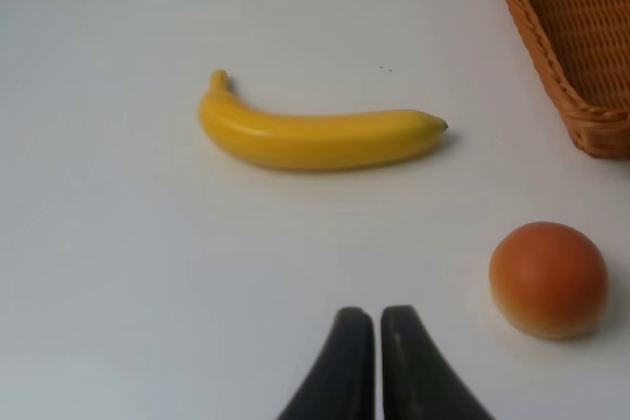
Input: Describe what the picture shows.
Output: A yellow banana and a round orange-red fruit lie on a white surface, with part of a brown woven basket at the upper right and dark gripper fingers at the bottom.
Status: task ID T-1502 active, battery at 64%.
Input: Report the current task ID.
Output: The current task ID is T-1502.
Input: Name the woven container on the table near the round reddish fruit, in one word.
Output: Basket
Input: Tell me how far the end effector's fingertips are from the fruit at column 547, row 278.
Output: about 26.8 centimeters
Input: From the jaws, how far left or right is the banana at column 316, row 133?
Output: 2.9 centimeters to the left
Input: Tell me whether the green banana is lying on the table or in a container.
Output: The banana is lying on the table, but it is yellow, not green.
